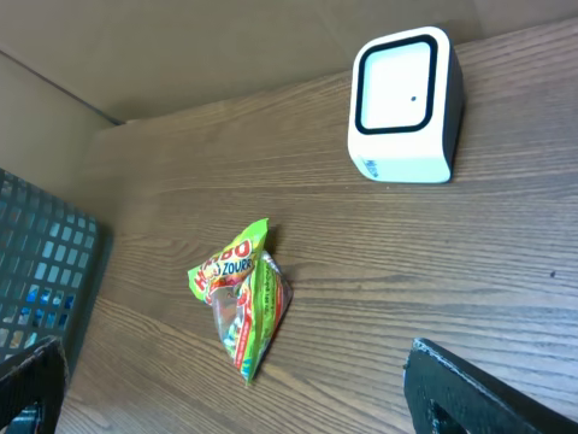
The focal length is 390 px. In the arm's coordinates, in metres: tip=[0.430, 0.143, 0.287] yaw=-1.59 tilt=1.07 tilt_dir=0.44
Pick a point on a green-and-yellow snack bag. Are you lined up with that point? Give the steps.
Green-and-yellow snack bag: pixel (239, 283)
Going straight down, the gripper lands at: (477, 398)
Gap right in the picture ≈ -0.199 m
Gap up in the picture ≈ 0.119 m
Picture right, in the arm's axes = (cos(yaw), sin(yaw)) = (cos(-1.59), sin(-1.59)) = (-0.019, -1.000)
Picture up, in the arm's axes = (-sin(yaw), cos(yaw)) = (1.000, -0.019)
Move = gap right × picture right + gap up × picture up = -0.199 × (-0.019, -1.000) + 0.119 × (1.000, -0.019) = (0.123, 0.197) m
Goal = tip + move = (0.430, 0.143) + (0.123, 0.197) = (0.553, 0.340) m
Distance to move = √(0.123² + 0.197²) = 0.232 m
Lined up (within 0.02 m)? 0.232 ≥ 0.02, so no
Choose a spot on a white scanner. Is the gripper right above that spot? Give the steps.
White scanner: pixel (407, 101)
Going straight down, the gripper lands at: (477, 398)
Gap right in the picture ≈ 0.016 m, ignoring height (the point only appears left of the landing spot because of the viewpoint)
Gap up in the picture ≈ 0.236 m
Picture right, in the arm's axes = (cos(yaw), sin(yaw)) = (cos(-1.59), sin(-1.59)) = (-0.019, -1.000)
Picture up, in the arm's axes = (-sin(yaw), cos(yaw)) = (1.000, -0.019)
Move = gap right × picture right + gap up × picture up = 0.016 × (-0.019, -1.000) + 0.236 × (1.000, -0.019) = (0.236, -0.020) m
Goal = tip + move = (0.430, 0.143) + (0.236, -0.020) = (0.666, 0.123) m
Distance to move = √(0.236² + (-0.020)²) = 0.237 m
Lined up (within 0.02 m)? 0.237 ≥ 0.02, so no
